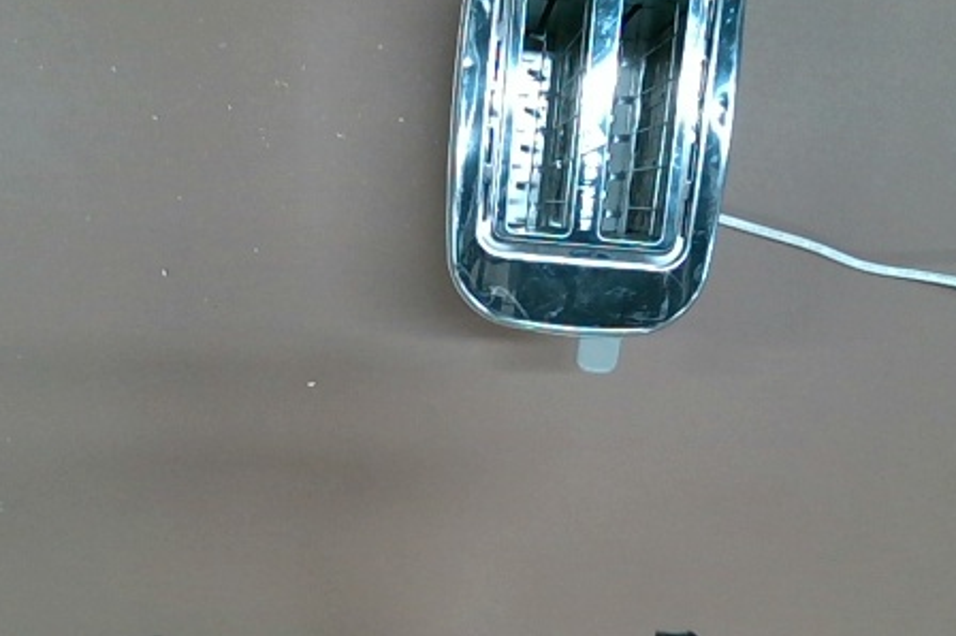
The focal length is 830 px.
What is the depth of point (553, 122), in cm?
49.6
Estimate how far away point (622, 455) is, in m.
0.672
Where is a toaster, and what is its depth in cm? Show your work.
Pixel: (600, 101)
Endpoints: (452, 90), (732, 118)
Span in the image = √((732 - 452)² + (118 - 90)²) = 281 px
Real span ≈ 15.4 cm
Distance = focal length × real span / span in the image = 830 × 15.4 / 281 = 45.5 cm
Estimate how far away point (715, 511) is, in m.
0.680
